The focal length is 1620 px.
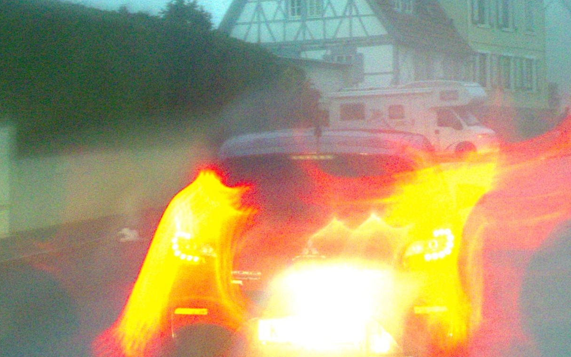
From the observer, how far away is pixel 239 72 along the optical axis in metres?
30.8

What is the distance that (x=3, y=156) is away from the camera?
20.2 m

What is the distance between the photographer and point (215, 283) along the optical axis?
7818 millimetres

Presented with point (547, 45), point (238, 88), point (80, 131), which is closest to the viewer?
point (80, 131)

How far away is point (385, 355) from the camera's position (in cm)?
769

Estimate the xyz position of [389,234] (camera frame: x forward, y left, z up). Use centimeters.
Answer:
(781, -50, -27)

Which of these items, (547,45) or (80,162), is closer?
(80,162)

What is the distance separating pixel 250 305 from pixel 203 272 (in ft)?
1.00

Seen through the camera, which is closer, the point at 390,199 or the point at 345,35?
the point at 390,199

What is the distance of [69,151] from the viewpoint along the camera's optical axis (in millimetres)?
23239

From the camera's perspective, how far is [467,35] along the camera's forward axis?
227ft

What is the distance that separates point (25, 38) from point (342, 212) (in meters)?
13.8

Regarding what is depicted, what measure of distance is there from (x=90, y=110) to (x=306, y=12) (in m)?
42.4

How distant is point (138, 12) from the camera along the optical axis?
25148 millimetres

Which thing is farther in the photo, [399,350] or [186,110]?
[186,110]

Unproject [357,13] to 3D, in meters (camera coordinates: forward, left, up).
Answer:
(64.33, -2.87, 6.54)

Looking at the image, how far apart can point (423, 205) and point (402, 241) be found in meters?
0.20

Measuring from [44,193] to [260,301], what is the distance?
581 inches

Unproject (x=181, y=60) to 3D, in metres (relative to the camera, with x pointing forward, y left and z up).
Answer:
(26.96, 1.73, 1.96)

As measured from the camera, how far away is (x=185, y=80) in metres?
27.3

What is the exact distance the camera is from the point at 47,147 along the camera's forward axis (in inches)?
916

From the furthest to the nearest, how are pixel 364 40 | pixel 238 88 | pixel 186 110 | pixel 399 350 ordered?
pixel 364 40 > pixel 238 88 > pixel 186 110 > pixel 399 350

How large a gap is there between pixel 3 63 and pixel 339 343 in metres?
13.4
